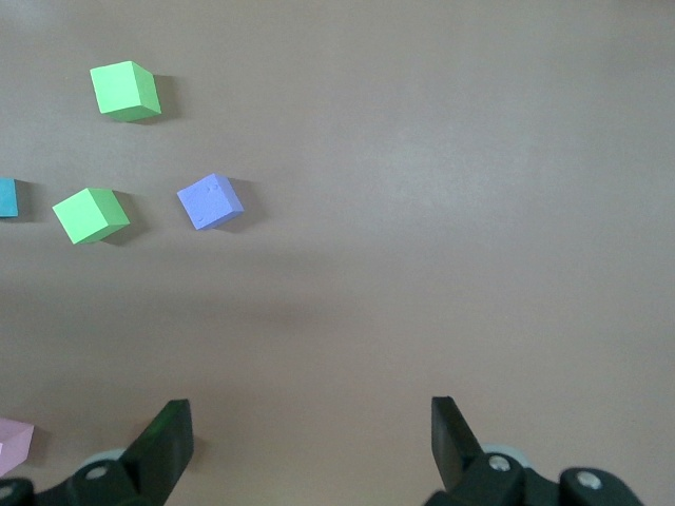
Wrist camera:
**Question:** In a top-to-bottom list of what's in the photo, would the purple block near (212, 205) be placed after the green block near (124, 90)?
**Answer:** yes

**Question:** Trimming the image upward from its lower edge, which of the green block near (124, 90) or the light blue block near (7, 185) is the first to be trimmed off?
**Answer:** the light blue block

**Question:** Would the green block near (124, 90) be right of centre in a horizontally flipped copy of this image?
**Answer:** yes

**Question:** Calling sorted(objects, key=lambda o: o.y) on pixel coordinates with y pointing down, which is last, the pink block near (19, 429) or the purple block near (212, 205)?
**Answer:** the pink block

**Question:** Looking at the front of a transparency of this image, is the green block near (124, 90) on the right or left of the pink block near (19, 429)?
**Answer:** right

